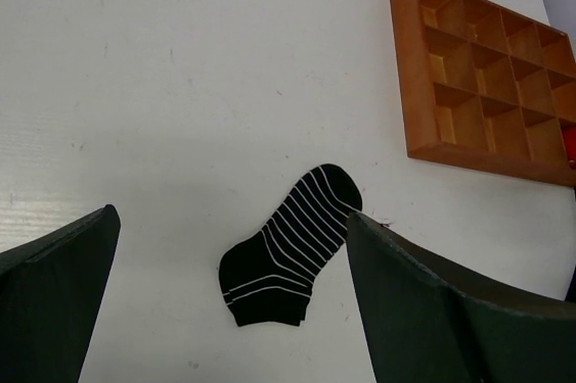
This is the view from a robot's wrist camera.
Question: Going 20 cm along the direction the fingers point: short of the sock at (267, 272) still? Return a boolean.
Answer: false

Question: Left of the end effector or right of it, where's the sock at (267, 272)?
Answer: right

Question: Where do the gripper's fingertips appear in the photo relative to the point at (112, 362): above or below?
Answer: above

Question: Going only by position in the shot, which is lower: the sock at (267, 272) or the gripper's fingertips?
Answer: the sock at (267, 272)

